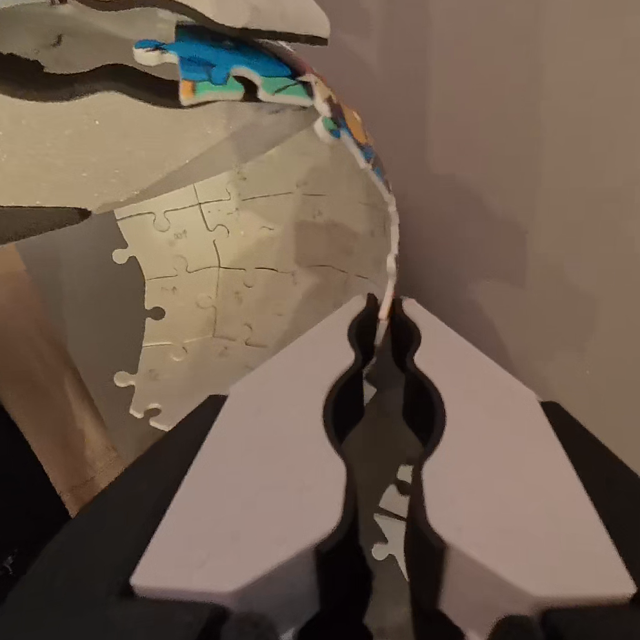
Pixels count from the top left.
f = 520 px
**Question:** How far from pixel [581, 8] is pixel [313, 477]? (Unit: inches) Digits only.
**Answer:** 5.8

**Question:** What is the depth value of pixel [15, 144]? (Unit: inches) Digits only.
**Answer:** 4.3

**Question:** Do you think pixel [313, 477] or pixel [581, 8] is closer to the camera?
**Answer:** pixel [313, 477]

